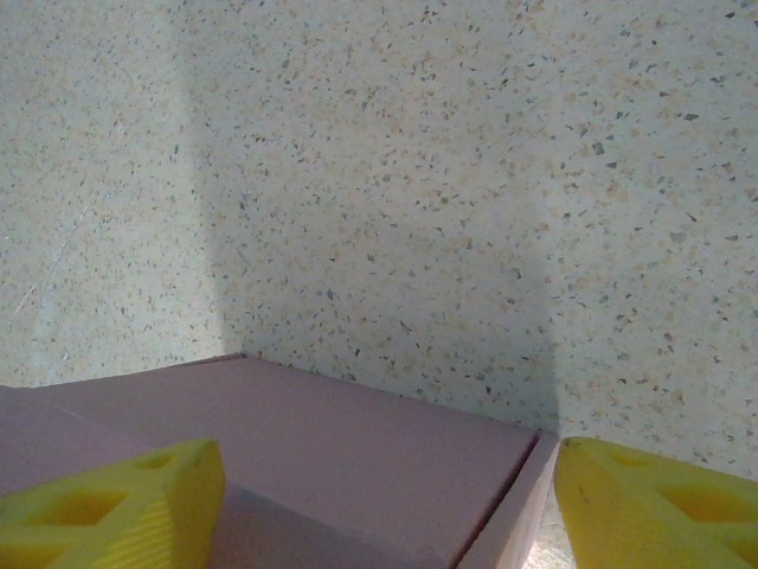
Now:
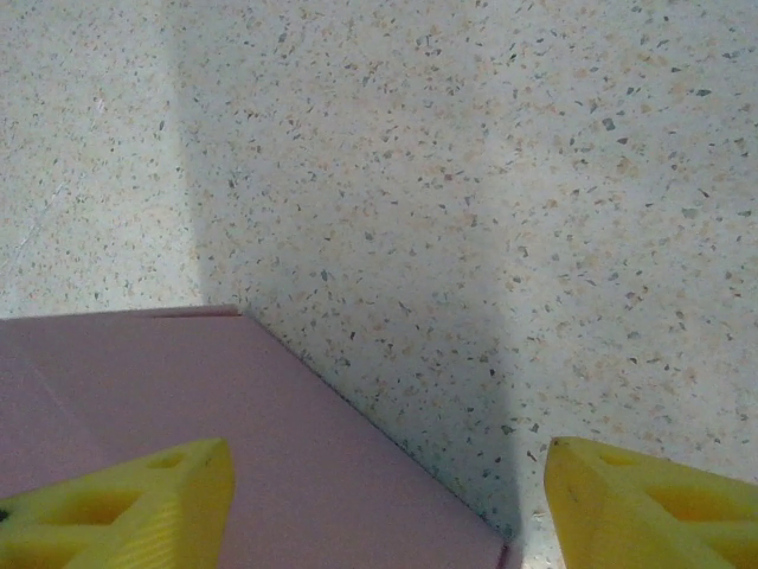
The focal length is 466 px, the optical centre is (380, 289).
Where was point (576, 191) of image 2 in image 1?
[567, 214]
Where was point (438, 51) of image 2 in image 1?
[433, 76]
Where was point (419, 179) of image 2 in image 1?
[417, 202]
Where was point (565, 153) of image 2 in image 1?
[556, 177]
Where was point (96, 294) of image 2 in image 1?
[122, 309]
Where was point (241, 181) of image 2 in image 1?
[250, 203]
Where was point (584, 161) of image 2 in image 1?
[575, 185]
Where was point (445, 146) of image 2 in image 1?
[441, 170]
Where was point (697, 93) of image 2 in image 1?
[684, 117]
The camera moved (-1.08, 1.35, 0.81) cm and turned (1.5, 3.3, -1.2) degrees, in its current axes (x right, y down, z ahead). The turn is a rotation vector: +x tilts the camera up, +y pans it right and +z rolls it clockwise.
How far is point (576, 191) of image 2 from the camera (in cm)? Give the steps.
In image 1: (567, 214)
Lens distortion: small
With the camera's turn undone = (567, 214) rotated by (-1.5, -3.3, 1.2) degrees = (537, 231)
Parallax in y = 231 - 191 = 40 px
Pixels from centre = 231 - 289 = -58 px
Depth = (focal length * move down - pixels from centre * move ahead) / parallax = (466 * 1.35 - (-58) * 0.81) / 40 = (629.1 - (-46.98)) / 40 = 676.08 / 40 = 16.9 cm
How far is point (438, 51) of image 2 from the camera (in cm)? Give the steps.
In image 1: (433, 76)
Lens distortion: small
With the camera's turn undone = (433, 76) rotated by (-1.5, -3.3, 1.2) degrees = (410, 92)
Parallax in y = 92 - 51 = 41 px
Pixels from centre = 92 - 289 = -197 px
Depth = (focal length * move down - pixels from centre * move ahead) / parallax = (466 * 1.35 - (-197) * 0.81) / 41 = (629.1 - (-159.57)) / 41 = 788.67 / 41 = 19.2 cm
